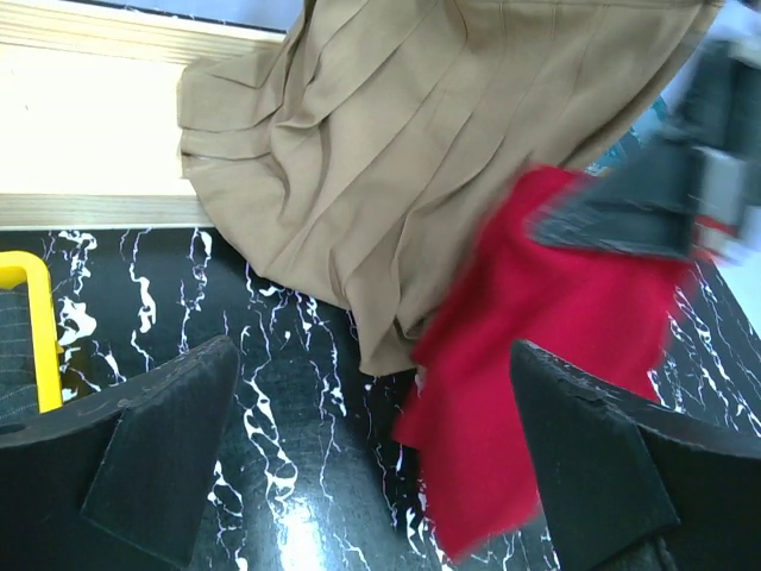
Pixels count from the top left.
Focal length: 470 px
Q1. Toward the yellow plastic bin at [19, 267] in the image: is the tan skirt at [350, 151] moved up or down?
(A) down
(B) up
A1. A

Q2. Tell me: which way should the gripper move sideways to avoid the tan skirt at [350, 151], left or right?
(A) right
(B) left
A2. A

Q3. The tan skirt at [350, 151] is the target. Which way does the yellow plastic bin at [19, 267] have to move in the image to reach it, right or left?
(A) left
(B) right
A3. B

